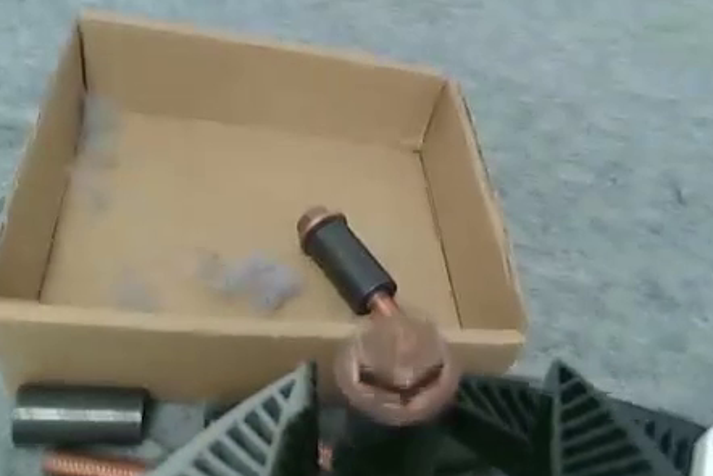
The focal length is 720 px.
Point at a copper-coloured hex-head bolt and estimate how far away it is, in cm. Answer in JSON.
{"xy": [118, 475], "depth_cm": 21.4}
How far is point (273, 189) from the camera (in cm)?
32.3
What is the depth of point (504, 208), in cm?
37.3
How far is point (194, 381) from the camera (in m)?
0.239
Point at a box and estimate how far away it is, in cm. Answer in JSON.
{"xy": [229, 136], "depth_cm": 34.0}
